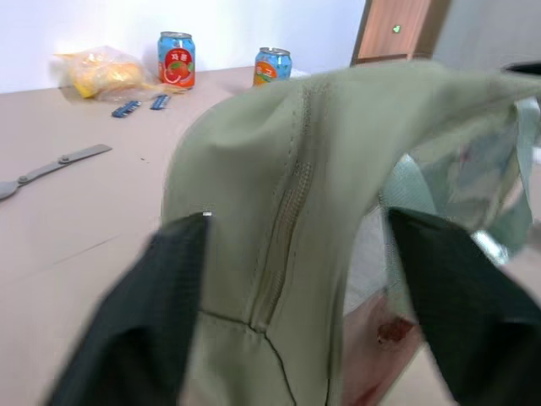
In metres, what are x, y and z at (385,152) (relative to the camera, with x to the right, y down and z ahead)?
(0.031, -0.014, 0.091)

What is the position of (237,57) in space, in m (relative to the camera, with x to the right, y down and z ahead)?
(-0.082, -0.332, 0.761)

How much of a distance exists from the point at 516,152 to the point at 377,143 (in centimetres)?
12.1

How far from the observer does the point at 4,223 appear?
0.816 ft

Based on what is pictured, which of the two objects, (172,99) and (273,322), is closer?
(273,322)

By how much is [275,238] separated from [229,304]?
0.031 m

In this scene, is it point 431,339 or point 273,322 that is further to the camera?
point 273,322

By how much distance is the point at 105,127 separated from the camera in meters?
0.415

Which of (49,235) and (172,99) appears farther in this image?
(172,99)

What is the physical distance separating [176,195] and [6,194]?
0.811 feet

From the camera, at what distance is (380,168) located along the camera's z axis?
9.0cm

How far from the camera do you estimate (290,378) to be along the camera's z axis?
0.111 metres

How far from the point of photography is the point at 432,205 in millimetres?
113

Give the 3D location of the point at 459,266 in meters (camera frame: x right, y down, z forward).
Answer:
(0.039, 0.013, 0.070)

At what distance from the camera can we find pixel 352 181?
9.1 centimetres

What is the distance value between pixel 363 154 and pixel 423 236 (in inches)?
1.05

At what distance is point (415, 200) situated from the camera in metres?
0.108

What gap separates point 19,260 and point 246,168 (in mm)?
209

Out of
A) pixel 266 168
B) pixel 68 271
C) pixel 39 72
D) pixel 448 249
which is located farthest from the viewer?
pixel 39 72

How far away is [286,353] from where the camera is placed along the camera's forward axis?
11.1 centimetres

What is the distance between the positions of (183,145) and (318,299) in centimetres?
6.9

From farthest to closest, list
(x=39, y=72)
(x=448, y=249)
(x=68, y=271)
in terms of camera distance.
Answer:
(x=39, y=72) > (x=68, y=271) > (x=448, y=249)

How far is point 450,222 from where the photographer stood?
0.084m
